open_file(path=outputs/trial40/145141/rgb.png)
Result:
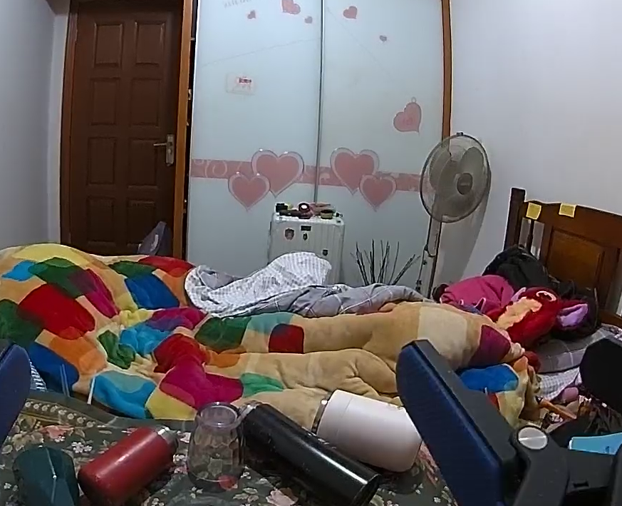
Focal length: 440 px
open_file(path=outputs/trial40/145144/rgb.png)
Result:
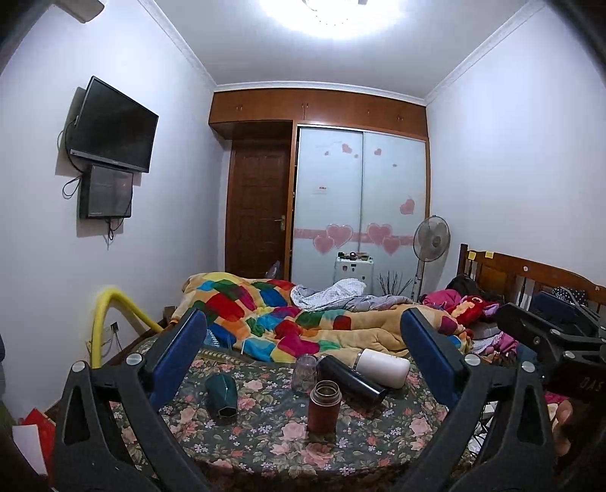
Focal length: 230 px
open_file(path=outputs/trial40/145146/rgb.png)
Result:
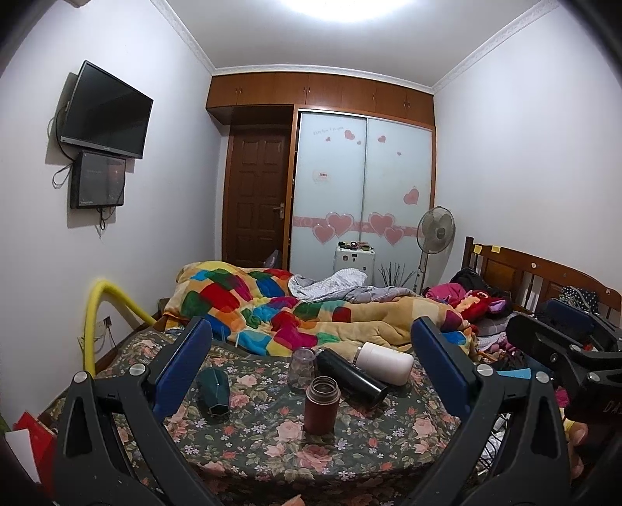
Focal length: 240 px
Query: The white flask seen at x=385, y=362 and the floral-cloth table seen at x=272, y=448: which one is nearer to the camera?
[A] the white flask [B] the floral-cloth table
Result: B
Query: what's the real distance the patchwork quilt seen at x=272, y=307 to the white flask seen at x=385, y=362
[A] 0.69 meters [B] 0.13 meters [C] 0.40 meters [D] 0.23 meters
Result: A
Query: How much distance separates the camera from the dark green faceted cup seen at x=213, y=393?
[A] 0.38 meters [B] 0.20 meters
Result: A
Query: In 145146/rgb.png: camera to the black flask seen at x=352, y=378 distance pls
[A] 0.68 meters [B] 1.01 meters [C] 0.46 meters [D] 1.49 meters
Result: C
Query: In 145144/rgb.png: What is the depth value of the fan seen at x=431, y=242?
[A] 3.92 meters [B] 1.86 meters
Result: B
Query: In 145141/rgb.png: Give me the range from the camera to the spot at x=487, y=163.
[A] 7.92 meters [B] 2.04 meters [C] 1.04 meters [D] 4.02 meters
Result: B
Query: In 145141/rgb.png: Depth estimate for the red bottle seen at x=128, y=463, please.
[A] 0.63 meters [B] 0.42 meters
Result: B
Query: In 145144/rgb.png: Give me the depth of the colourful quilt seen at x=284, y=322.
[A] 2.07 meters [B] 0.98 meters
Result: B
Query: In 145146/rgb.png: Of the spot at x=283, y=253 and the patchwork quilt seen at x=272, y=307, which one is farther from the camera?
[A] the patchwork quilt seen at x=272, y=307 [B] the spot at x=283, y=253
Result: B
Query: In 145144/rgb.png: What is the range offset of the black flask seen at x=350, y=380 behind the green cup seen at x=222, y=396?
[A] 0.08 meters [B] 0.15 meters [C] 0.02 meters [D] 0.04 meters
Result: A
